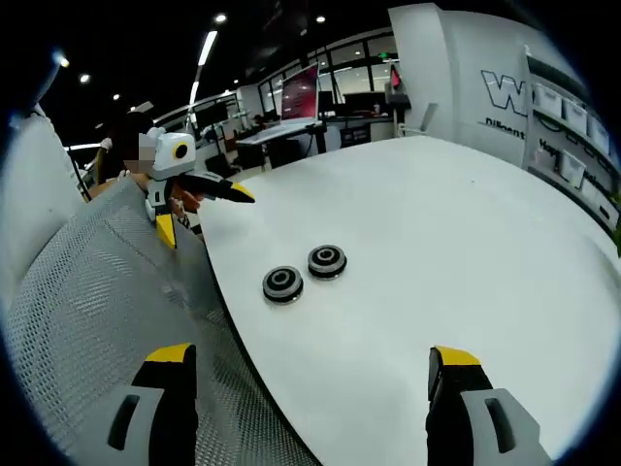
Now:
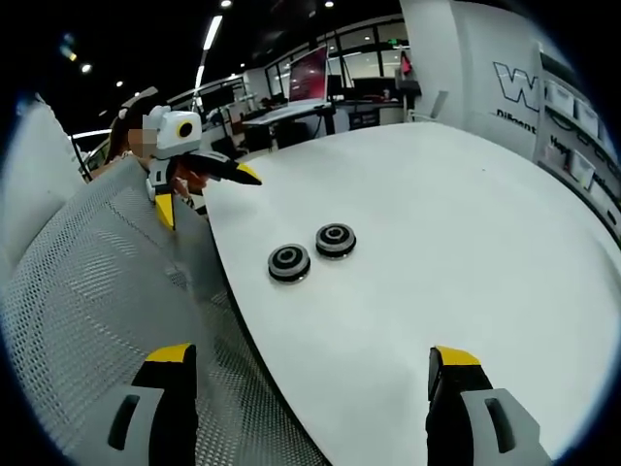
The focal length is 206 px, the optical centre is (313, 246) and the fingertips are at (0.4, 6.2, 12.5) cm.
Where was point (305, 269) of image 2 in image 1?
[299, 290]
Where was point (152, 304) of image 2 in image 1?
[150, 322]
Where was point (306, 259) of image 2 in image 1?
[299, 281]
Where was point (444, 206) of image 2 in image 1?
[434, 221]
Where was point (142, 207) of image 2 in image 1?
[140, 227]
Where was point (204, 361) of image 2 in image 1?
[204, 377]
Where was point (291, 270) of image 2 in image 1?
[285, 291]
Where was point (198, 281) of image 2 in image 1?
[196, 300]
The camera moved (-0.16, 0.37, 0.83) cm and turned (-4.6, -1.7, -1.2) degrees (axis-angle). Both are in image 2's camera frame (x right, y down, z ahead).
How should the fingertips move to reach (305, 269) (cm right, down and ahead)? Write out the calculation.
In image 1: (299, 290)
Lens distortion: small
Without the rotation = (299, 290) rotated by (4.6, 1.7, 1.2) degrees = (305, 273)
Shift in y = 273 − 269 = 4 px, too small to triangulate
Depth by eye ≈ 20.0 cm
Right of the camera = (x − centre x) × depth / focal length = (305 − 313) × 20.0 / 206 = -0.8 cm
Down from the camera = (y − centre y) × depth / focal length = (269 − 246) × 20.0 / 206 = 2.2 cm
Offset = (right, down, depth) − fingertips = (-0.8, 2.2, 20.0) − (0.4, 6.2, 12.5) = (-1.2, -4.0, 7.5) cm
Would closing now pinch that exact spot? no
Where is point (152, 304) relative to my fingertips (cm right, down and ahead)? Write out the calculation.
In image 1: (150, 322)
Lens distortion: too large to triangulate
Depth by eye ≈ 13.5 cm
Right of the camera ≈ -14.1 cm
Down from the camera ≈ 5.1 cm
Offset = (right, down, depth) − fingertips = (-14.1, 5.1, 13.5) − (0.4, 6.2, 12.5) = (-14.5, -1.1, 1.0) cm
Would closing now pinch that exact spot? no
